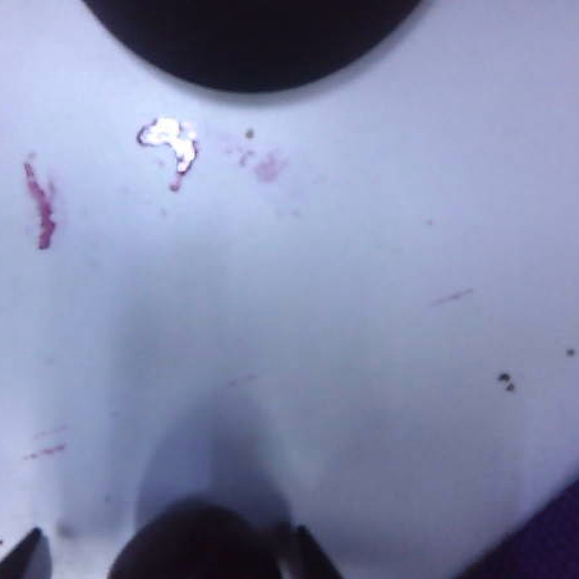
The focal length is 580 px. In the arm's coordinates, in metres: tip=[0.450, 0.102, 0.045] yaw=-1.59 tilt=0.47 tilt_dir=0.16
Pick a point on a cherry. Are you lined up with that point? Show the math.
Cherry: pixel (193, 563)
Going straight down, the gripper lands at: (170, 531)
Error right in the image ≈ 0.005 m
Error up in the image ≈ -0.001 m
Image right, in the arm's axes = (cos(yaw), sin(yaw)) = (cos(-1.59), sin(-1.59)) = (-0.019, -1.000)
Image up, in the arm's axes = (-sin(yaw), cos(yaw)) = (1.000, -0.019)
Move = error right × image right + error up × image up = 0.005 × (-0.019, -1.000) + (-0.001) × (1.000, -0.019) = (-0.001, -0.005) m
Goal = tip + move = (0.450, 0.102) + (-0.001, -0.005) = (0.449, 0.097) m
Length of the move = √((-0.001)² + (-0.005)²) = 0.005 m
Lined up (within 0.02 m)? 0.005 < 0.02, so yes
